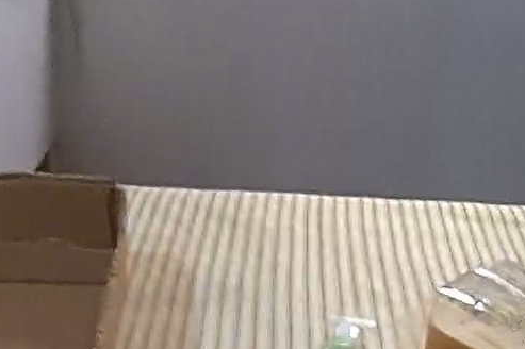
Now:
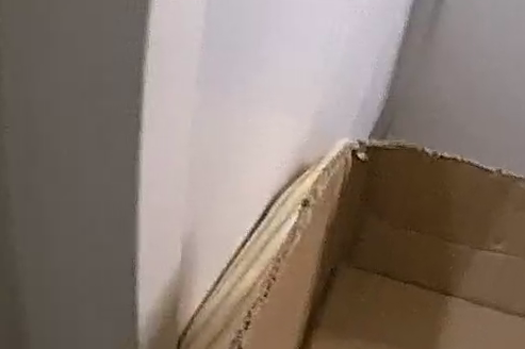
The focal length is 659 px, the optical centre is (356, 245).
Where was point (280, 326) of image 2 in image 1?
out of view
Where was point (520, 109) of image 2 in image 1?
[170, 108]
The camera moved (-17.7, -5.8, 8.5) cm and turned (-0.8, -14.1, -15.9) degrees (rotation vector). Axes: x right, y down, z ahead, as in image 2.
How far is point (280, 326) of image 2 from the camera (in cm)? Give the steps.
In image 1: out of view, so can't triangulate
Depth ≈ 19.5 cm
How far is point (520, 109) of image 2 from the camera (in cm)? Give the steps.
In image 1: (170, 108)
Lens distortion: too large to triangulate
Depth ≈ 76.9 cm
